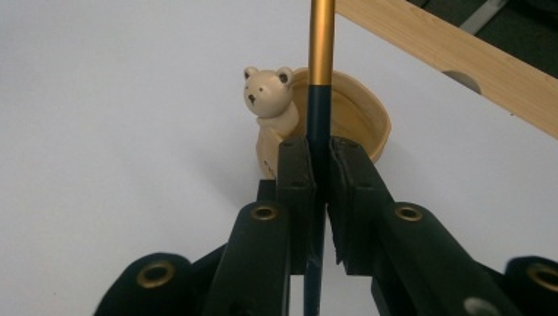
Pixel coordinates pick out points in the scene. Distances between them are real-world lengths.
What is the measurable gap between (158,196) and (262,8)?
0.23m

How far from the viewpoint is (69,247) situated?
23.0 cm

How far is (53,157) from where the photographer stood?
0.27m

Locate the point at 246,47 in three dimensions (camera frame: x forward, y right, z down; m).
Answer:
(0.318, -0.033, -0.111)

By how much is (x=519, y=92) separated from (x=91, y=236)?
410 millimetres

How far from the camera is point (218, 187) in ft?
0.82

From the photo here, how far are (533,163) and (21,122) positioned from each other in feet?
1.43

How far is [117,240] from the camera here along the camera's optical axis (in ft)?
0.76

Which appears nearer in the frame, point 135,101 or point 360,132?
point 360,132

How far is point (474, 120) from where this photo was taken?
0.894 feet

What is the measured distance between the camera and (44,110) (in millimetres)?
287

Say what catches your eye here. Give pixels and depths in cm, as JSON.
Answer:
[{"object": "cup", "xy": [346, 126], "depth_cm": 23.0}]

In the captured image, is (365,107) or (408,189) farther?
(408,189)

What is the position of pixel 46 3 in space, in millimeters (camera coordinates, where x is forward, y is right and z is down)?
(352, -255, -169)

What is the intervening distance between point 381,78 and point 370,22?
10.4cm

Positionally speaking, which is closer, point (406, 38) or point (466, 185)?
point (466, 185)

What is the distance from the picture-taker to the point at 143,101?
290mm

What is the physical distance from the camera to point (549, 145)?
260 mm
